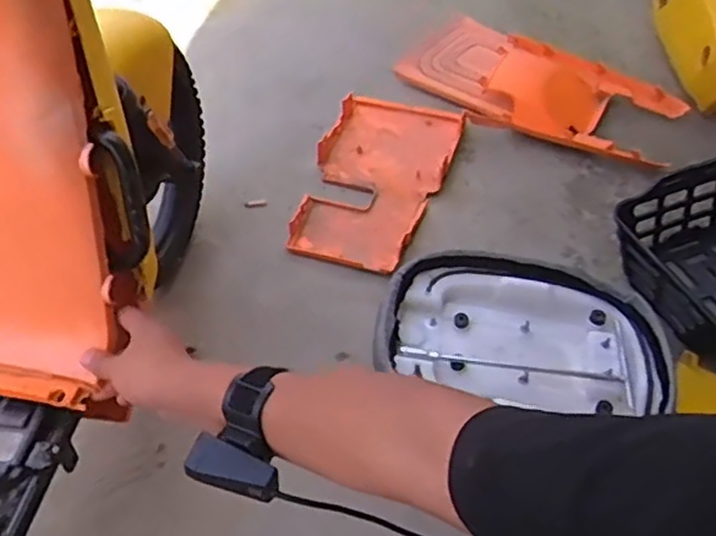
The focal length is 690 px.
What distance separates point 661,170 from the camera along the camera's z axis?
1255mm

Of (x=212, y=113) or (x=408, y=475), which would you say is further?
(x=212, y=113)

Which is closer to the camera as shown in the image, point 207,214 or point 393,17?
point 207,214

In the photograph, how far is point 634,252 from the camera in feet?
3.393

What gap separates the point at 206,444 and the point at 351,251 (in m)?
0.615

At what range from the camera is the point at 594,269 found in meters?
1.130

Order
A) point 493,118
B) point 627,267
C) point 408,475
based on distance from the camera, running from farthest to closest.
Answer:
point 493,118 > point 627,267 > point 408,475

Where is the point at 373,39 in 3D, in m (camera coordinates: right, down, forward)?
(0.033, -0.484, 1.469)

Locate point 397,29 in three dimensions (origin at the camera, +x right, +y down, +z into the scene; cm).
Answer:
(8.3, -51.1, 148.9)

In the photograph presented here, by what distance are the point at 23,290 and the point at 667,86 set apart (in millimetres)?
1511

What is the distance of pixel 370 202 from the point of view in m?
1.183

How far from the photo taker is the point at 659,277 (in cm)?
103.0

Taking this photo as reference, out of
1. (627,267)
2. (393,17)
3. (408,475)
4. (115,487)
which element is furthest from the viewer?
(393,17)

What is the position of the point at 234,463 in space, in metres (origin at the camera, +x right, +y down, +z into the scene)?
(-0.093, 0.147, 0.520)

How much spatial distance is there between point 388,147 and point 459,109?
0.186 m

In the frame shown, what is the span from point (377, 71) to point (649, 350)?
0.822 meters

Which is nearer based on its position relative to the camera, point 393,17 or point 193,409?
point 193,409

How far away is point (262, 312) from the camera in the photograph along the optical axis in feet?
3.438

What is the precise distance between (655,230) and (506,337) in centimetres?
35.3

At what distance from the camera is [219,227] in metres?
1.168

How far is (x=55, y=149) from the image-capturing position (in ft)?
1.812

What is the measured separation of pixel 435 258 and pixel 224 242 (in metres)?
0.388

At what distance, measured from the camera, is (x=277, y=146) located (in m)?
1.216
